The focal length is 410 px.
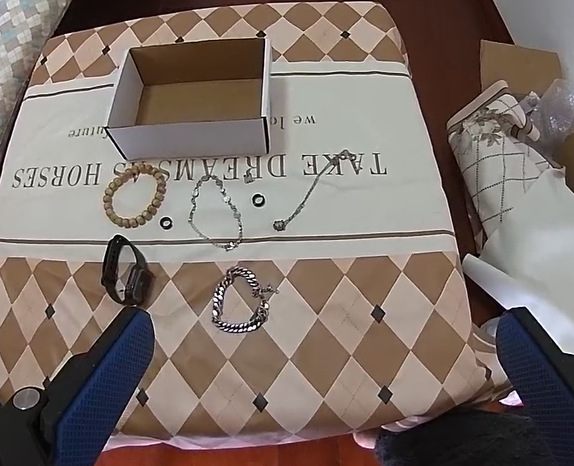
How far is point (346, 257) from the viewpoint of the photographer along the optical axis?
0.424 metres

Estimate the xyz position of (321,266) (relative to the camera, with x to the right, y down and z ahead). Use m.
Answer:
(0.035, 0.035, 0.422)

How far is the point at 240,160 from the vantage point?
0.465 meters

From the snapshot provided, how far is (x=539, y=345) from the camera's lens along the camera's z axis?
0.271ft

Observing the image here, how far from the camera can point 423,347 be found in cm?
39.1

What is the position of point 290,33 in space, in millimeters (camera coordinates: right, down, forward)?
(1, -282, 533)

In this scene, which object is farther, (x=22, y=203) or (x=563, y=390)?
(x=22, y=203)

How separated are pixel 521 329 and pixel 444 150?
970 millimetres

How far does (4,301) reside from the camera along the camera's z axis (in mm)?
409

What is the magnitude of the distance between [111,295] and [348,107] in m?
0.356

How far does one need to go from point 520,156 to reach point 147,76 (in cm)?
71.9

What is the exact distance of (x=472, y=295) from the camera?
31.60 inches

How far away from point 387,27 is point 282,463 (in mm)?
817

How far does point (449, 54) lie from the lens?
1100mm

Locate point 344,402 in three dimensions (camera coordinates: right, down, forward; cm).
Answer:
(5.3, 16.8, 37.5)

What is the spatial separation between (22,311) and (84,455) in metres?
0.433

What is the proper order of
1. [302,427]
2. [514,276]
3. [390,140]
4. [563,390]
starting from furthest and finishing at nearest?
[514,276] → [390,140] → [302,427] → [563,390]

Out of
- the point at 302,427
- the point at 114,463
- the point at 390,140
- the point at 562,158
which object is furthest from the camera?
the point at 562,158

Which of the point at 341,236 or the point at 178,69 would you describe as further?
the point at 178,69

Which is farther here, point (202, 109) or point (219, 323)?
point (202, 109)

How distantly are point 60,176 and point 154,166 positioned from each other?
0.134 m

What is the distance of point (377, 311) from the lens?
0.404m

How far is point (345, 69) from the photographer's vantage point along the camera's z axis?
1.673 feet
